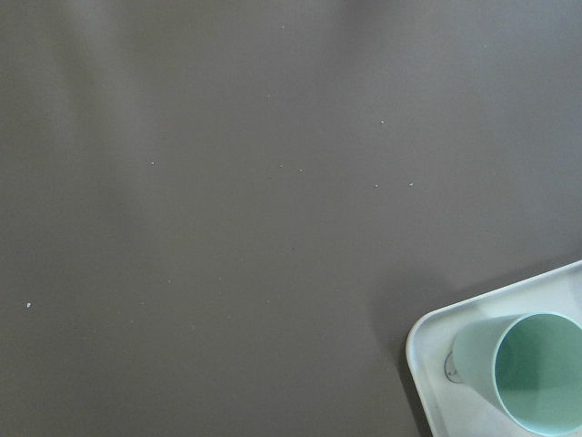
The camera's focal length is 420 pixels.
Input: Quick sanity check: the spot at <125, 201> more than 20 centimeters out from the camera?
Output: Yes.
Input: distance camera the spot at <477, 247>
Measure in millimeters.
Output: 363 millimeters.
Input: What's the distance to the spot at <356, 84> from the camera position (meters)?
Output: 0.382 meters.
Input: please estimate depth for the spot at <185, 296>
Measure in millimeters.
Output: 344 millimeters.
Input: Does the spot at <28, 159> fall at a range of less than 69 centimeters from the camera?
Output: Yes.
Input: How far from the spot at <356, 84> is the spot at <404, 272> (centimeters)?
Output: 17.3 centimeters.
